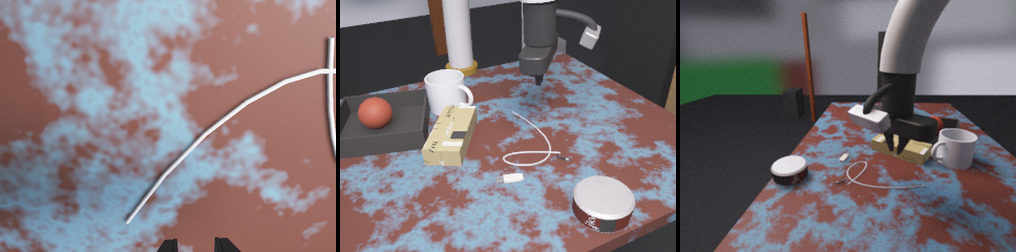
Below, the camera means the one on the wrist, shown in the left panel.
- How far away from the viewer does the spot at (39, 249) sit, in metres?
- Somewhere near 0.234 m.
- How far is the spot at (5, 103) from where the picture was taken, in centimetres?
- 18.8 cm or so.
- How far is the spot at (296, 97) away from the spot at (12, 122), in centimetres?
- Approximately 17.6 cm.
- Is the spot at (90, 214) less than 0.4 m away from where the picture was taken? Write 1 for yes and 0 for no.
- 1
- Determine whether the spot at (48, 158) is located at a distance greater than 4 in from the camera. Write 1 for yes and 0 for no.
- 1
